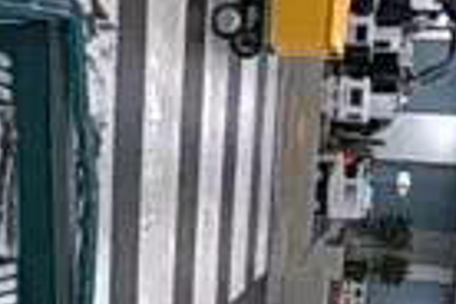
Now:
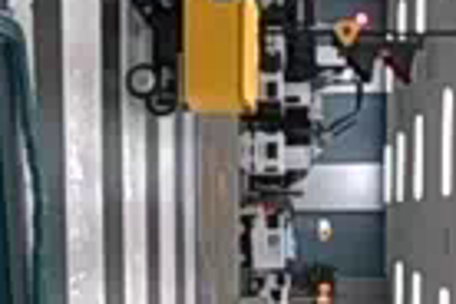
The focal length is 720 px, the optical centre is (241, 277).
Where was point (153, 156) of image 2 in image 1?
[234, 99]
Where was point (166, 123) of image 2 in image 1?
[250, 66]
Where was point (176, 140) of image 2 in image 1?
[259, 83]
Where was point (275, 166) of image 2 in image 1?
[359, 114]
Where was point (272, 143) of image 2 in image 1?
[357, 89]
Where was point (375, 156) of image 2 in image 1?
out of view
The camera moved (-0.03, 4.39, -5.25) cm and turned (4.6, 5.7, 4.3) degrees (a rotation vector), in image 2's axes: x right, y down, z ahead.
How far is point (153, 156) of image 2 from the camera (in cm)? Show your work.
Same point in image 1: (234, 99)
Lens distortion: small
Corrected for the turn = (234, 99) rotated by (-4.6, -5.7, -4.3) degrees = (152, 162)
Disparity in y = 162 − 156 = 6 px, too small to triangulate
Depth ≈ 475.6 cm
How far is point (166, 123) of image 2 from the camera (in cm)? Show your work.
Same point in image 1: (250, 66)
Lens distortion: small
Corrected for the turn = (250, 66) rotated by (-4.6, -5.7, -4.3) degrees = (165, 129)
Disparity in y = 129 − 123 = 6 px, too small to triangulate
Depth ≈ 514.1 cm
